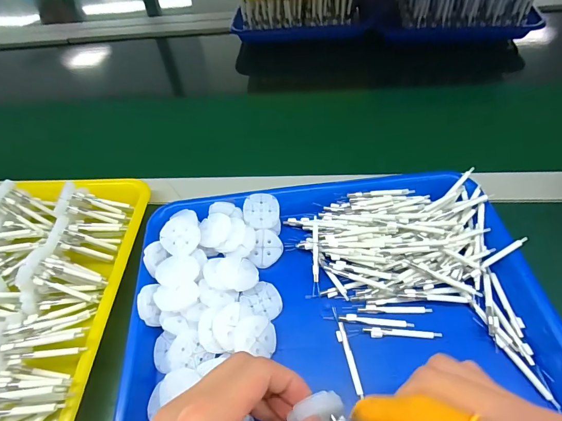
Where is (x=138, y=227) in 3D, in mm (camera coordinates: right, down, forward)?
(-142, 17, 335)

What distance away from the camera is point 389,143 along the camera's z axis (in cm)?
84.0

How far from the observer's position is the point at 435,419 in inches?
5.98

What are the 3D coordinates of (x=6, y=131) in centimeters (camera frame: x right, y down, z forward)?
(-65.9, -19.0, 79.0)

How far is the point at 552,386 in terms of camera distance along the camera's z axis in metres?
0.26

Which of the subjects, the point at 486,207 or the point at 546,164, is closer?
the point at 486,207

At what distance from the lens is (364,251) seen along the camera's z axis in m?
0.31

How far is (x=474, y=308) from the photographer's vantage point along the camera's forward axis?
11.65 inches

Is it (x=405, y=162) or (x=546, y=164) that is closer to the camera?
(x=405, y=162)

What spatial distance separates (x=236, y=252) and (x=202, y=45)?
219.7 centimetres

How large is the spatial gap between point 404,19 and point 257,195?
1.379ft

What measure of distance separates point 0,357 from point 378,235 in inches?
12.26

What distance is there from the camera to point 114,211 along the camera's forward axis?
0.35 metres

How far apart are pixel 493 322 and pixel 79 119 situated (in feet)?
3.74

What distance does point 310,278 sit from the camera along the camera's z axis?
1.026 feet

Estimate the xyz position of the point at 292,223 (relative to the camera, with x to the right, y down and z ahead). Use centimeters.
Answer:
(1.0, 1.3, 34.8)

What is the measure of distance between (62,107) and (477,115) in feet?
3.52

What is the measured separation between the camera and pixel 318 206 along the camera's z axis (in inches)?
13.69

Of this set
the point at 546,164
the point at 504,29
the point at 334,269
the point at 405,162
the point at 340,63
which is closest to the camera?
the point at 334,269

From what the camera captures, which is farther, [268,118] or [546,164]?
[546,164]

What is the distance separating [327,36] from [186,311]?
0.52 metres

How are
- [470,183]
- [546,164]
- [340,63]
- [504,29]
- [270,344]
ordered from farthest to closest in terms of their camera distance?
[546,164], [340,63], [504,29], [470,183], [270,344]

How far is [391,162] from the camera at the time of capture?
2.825 feet
